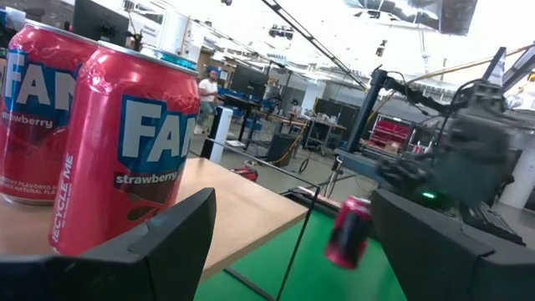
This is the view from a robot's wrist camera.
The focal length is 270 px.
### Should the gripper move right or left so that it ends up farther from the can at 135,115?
right

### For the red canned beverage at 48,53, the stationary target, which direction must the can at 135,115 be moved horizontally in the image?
left

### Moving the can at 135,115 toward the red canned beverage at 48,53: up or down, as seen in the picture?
up

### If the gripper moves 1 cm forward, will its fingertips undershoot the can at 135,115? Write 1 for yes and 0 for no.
1

